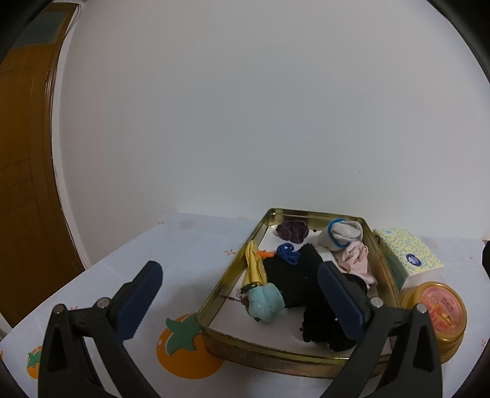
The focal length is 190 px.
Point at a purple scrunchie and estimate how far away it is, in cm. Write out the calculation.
Position in the image: (293, 231)
Endpoints: (277, 225), (307, 234)
Span in pixels = sqrt((307 - 277)^2 + (234 - 225)^2) = 31 px
Physical span: about 5.8 cm
Depth = focal length * physical span / span in pixels = 190 * 5.8 / 31 = 35.5 cm
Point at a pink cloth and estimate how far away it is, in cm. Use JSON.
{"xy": [352, 259], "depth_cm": 21.5}
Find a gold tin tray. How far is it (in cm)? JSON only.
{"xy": [223, 346], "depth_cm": 11.7}
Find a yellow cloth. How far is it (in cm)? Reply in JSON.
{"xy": [256, 272], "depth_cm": 22.1}
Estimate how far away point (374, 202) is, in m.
0.336
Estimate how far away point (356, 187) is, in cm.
34.1
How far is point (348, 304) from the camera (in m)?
0.066
